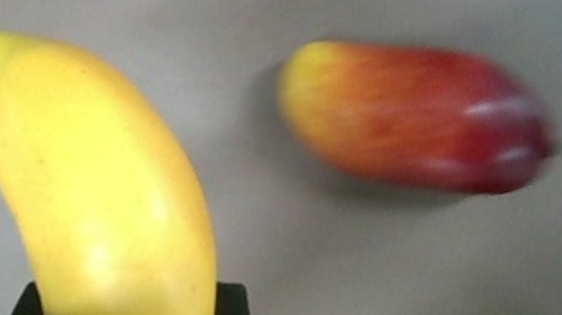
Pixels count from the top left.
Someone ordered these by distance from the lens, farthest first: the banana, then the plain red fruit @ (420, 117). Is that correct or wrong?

Wrong

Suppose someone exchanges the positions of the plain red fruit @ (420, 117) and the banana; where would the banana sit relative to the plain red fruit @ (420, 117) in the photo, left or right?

Right

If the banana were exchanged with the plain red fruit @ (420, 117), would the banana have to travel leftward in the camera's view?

No

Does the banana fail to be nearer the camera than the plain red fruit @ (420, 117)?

No

